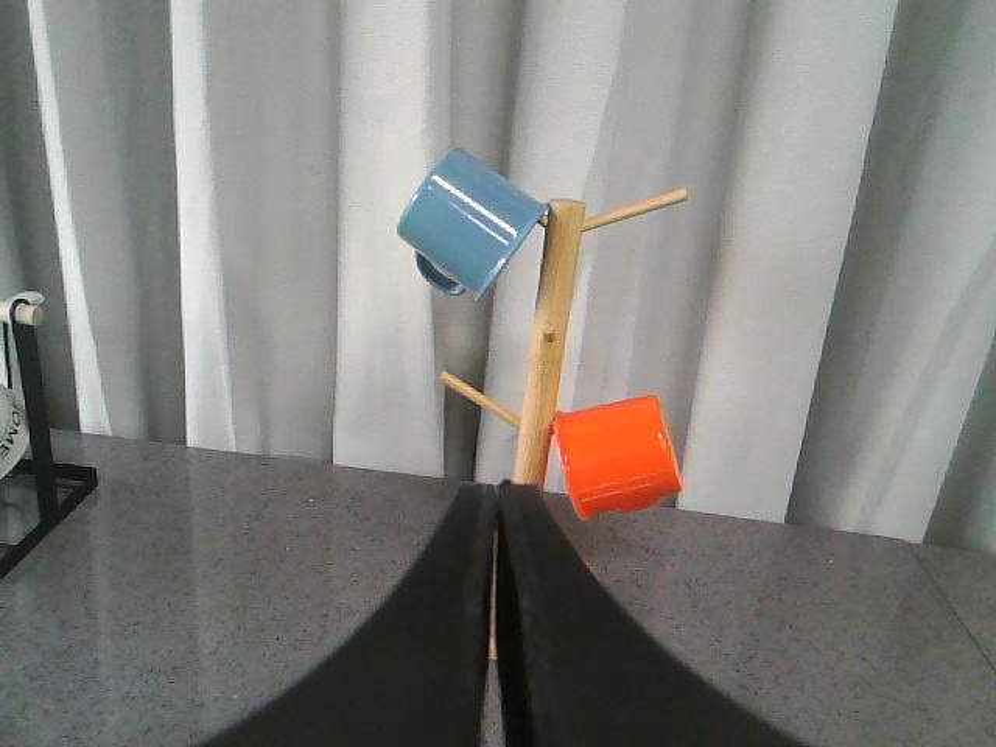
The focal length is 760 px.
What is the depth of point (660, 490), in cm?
49.5
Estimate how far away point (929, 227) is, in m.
0.583
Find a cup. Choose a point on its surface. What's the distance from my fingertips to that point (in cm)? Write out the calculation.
Where the fingertips would meet: at (512, 565), depth: about 11.7 cm
Cup: at (469, 218), depth: about 44.1 cm
Forward = object depth - fingertip depth = 44.1 - 11.7 = 32.4 cm
Right of the fingertips: about -1.7 cm
Down from the fingertips: about -11.1 cm
Total distance = sqrt(forward^2 + right^2 + down^2) = sqrt(32.4^2 + (-1.7)^2 + (-11.1)^2) = 34.3 cm
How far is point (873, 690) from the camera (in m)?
0.512
